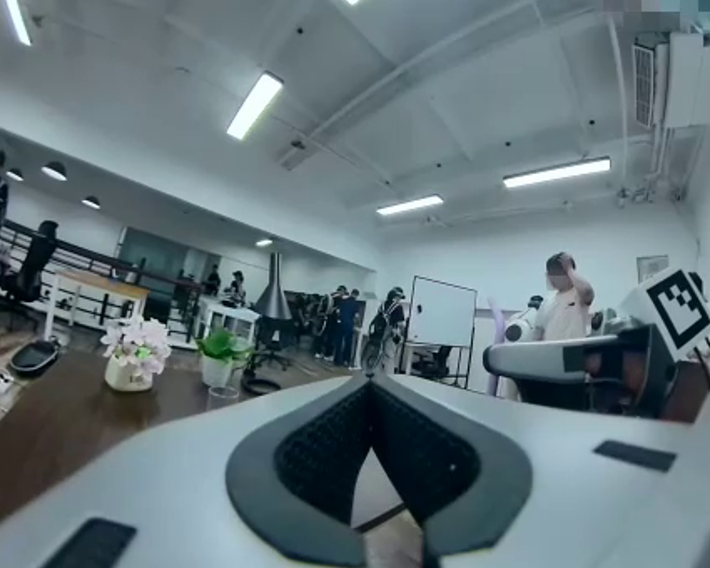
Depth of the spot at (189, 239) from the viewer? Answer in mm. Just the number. 5702
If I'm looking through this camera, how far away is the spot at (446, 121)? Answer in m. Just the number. 2.532
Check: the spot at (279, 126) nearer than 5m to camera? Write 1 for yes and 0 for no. 1
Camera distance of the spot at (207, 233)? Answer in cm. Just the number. 563.5
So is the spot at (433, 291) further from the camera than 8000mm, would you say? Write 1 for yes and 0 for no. 0
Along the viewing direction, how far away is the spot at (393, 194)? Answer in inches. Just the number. 168.4
